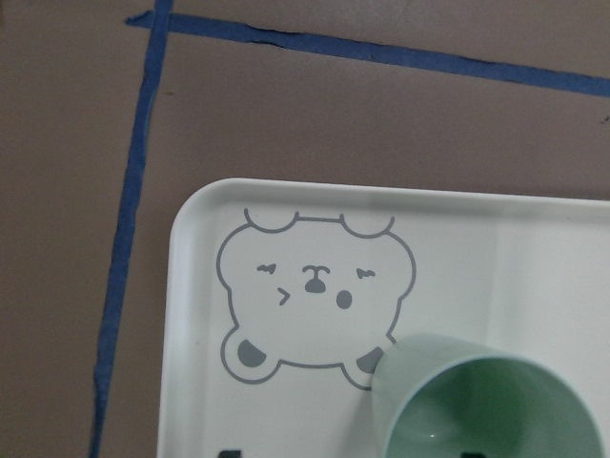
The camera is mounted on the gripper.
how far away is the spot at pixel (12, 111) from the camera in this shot Roughly 22.9 cm.
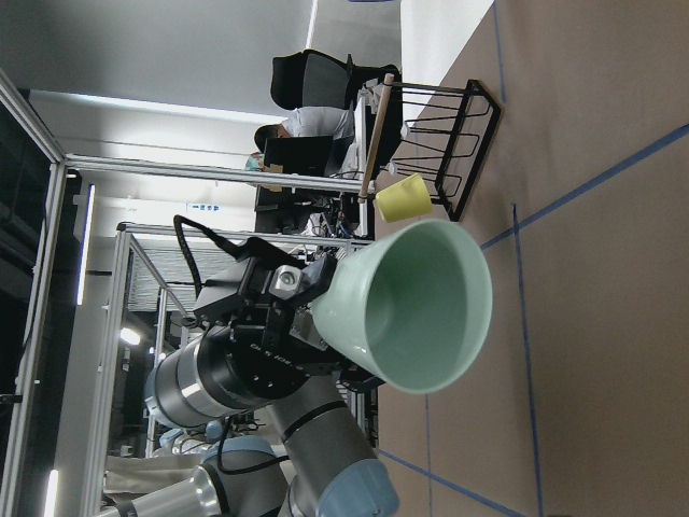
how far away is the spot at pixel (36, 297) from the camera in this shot Roughly 127.4 cm.
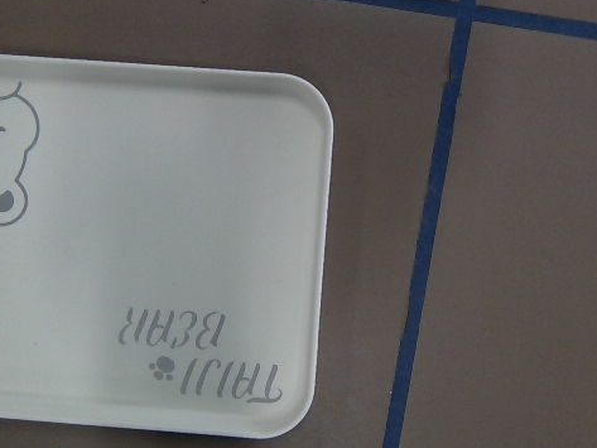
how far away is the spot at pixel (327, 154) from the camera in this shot Roughly 36.1 cm.
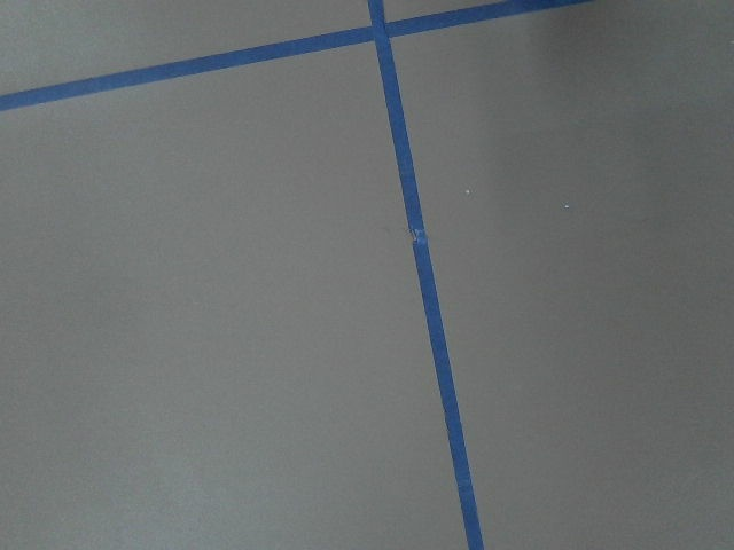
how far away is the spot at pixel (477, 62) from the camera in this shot Roughly 35.0 cm.
